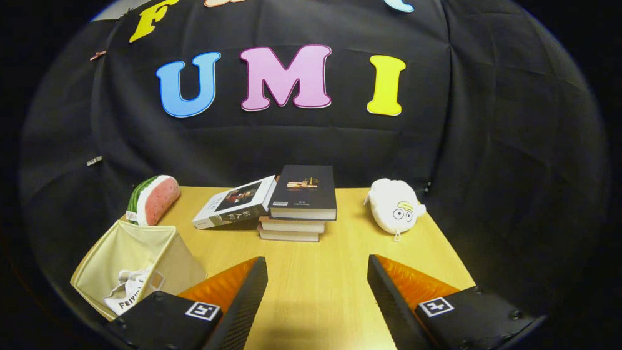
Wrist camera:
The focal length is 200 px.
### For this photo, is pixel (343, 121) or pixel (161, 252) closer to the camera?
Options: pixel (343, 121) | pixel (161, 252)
pixel (161, 252)

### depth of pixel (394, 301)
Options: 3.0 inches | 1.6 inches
3.0 inches

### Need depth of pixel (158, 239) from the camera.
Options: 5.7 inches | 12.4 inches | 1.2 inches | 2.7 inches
12.4 inches

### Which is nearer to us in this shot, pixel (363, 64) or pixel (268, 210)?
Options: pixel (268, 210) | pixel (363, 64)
pixel (268, 210)

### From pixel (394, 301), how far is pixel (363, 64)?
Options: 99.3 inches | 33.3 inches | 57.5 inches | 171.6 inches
33.3 inches

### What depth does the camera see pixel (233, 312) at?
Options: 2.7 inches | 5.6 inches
2.7 inches

